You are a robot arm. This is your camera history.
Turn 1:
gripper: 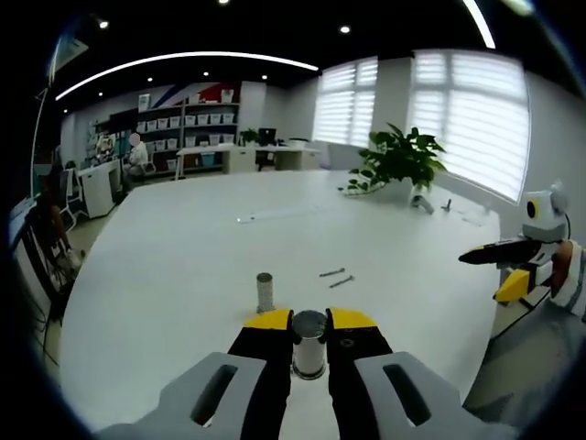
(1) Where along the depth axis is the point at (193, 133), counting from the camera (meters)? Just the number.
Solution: 3.93
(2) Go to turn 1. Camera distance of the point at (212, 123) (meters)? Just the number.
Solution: 4.05
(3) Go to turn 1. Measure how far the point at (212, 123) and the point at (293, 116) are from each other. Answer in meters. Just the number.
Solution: 2.19
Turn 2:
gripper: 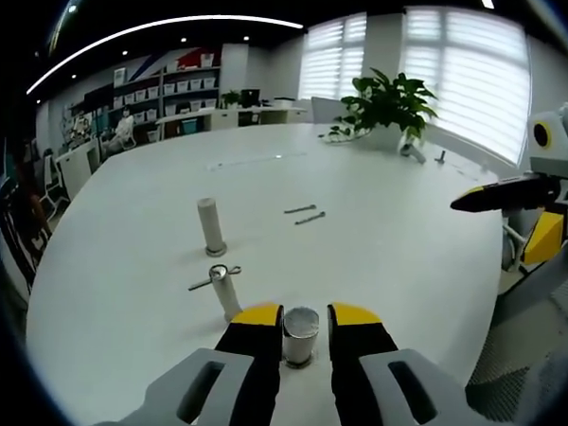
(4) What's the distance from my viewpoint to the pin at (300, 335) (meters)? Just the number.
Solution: 0.09
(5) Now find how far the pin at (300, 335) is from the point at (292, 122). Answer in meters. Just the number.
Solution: 3.33
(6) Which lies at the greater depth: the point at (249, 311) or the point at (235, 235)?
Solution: point at (235, 235)
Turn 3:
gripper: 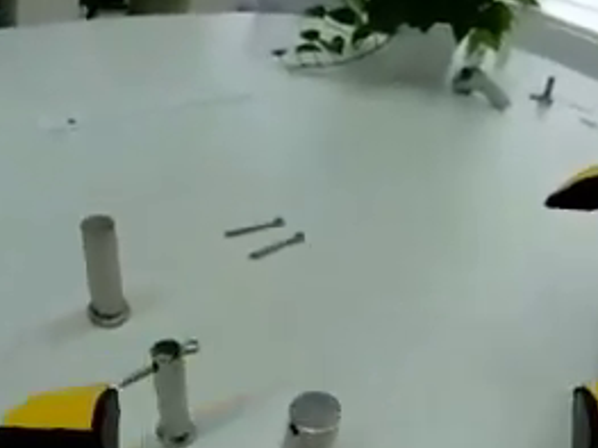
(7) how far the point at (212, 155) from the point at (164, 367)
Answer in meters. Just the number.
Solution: 0.32
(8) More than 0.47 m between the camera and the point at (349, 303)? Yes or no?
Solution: No
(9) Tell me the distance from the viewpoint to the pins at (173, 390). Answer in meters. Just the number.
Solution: 0.19
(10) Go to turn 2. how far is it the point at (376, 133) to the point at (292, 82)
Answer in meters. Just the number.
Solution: 4.20
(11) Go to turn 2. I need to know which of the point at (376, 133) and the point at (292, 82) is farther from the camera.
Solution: point at (292, 82)
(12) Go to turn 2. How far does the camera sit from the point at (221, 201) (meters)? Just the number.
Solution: 0.33
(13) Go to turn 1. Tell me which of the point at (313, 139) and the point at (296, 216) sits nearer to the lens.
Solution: point at (296, 216)
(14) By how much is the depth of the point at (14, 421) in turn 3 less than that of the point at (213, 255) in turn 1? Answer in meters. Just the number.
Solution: 0.26
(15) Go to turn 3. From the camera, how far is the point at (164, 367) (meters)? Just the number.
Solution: 0.18
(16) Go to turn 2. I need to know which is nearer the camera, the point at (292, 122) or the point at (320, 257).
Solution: point at (320, 257)
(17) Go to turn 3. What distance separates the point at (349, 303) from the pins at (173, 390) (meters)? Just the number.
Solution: 0.16
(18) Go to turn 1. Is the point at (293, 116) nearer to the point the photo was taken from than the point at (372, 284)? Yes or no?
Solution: No
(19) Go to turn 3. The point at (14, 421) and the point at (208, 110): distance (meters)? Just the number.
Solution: 0.53
